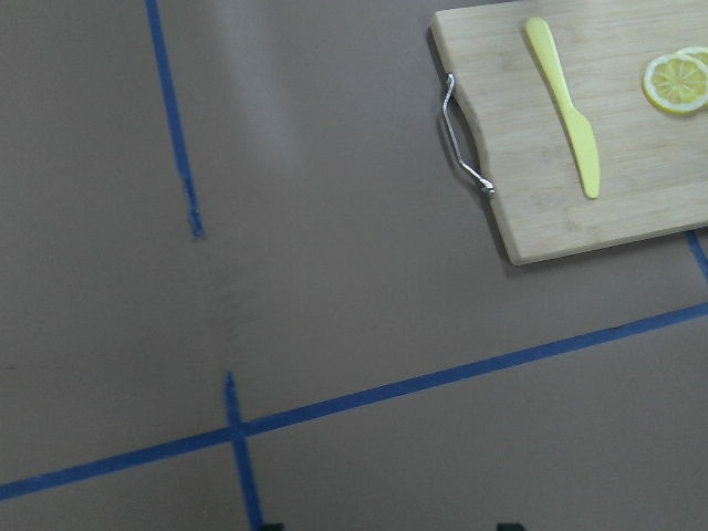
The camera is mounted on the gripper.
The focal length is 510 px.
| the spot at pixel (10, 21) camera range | 43cm |
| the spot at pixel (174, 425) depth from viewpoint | 36cm |
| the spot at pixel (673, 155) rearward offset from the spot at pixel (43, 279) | 6cm |
